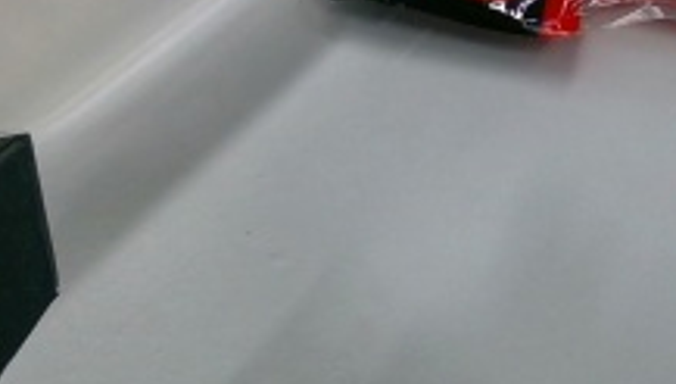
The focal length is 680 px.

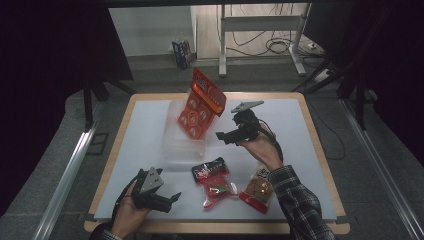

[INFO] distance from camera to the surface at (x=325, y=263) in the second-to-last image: 0.149m
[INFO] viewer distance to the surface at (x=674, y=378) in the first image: 0.130m
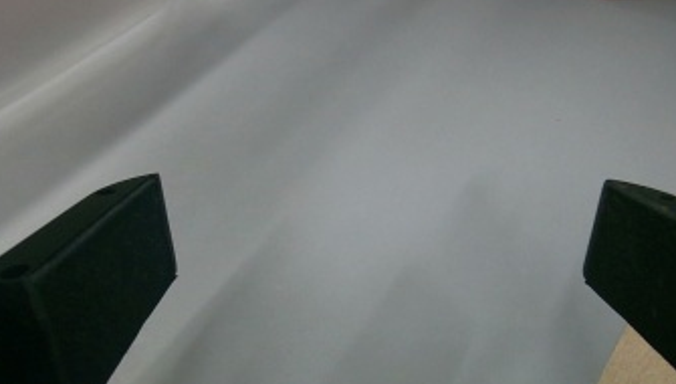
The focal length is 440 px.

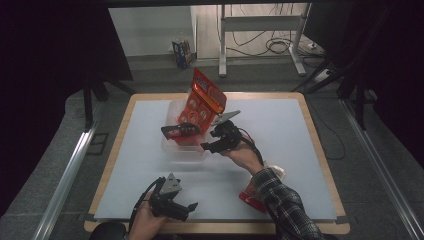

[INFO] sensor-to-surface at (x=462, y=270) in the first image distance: 0.145m
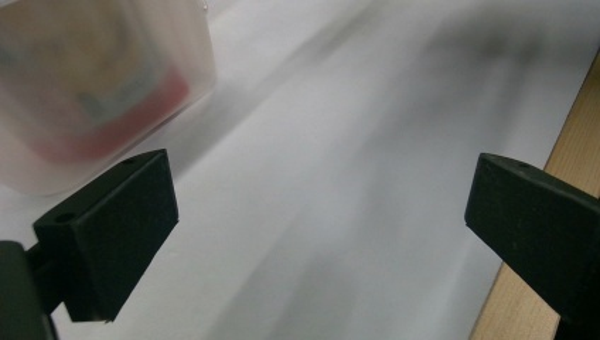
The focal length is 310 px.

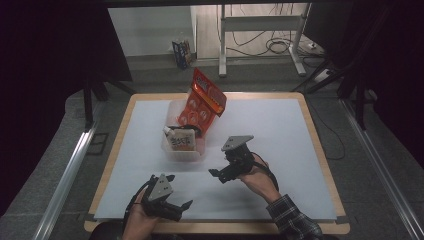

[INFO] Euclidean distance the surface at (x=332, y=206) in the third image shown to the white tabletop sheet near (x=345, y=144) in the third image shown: 0.024m
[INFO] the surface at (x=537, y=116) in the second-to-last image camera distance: 0.186m
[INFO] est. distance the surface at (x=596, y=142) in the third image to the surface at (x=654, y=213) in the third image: 0.090m
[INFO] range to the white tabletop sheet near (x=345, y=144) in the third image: 0.148m
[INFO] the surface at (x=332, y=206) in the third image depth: 0.137m
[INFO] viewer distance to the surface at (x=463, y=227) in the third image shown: 0.135m
